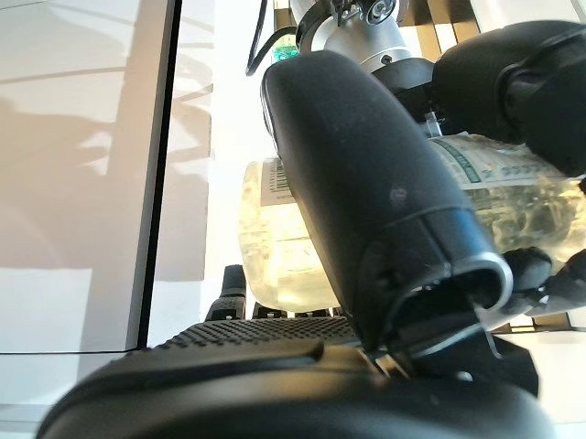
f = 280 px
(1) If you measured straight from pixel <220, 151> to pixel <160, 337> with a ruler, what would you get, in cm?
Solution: 15 centimeters.
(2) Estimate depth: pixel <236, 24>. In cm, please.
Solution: 28 centimeters.
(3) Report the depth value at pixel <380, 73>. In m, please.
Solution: 0.16 meters.
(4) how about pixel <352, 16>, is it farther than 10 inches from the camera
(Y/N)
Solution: N.
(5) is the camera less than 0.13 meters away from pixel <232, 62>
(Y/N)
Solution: N.
